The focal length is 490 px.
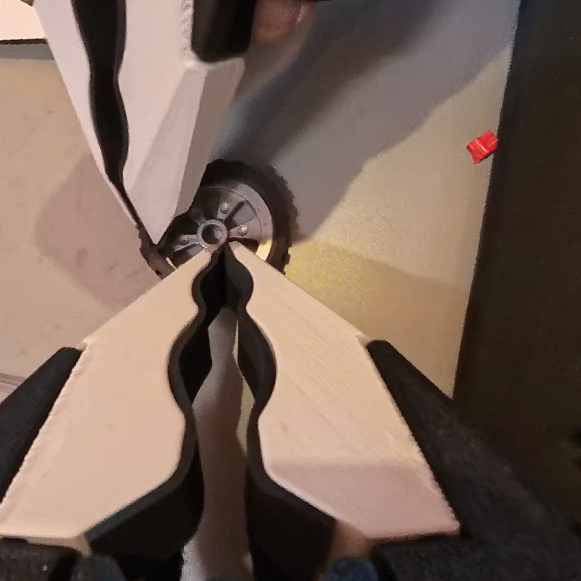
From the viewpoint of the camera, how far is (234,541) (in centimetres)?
13.8

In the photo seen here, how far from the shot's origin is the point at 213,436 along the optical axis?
0.473ft

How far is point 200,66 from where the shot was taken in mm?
94

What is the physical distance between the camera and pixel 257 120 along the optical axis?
0.17m

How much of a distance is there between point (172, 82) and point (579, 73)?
11.3 centimetres

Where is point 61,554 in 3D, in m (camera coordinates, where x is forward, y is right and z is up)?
(0.057, -0.029, -0.033)

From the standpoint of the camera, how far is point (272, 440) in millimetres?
75

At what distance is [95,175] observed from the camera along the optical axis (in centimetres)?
16.2

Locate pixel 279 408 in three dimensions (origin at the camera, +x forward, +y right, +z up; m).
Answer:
(0.082, -0.003, -0.020)

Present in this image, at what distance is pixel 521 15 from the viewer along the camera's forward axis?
0.17 meters

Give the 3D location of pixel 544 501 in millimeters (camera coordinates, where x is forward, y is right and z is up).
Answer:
(122, 58, -50)

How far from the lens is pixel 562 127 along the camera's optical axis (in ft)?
0.47

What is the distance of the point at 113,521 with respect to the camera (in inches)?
2.39
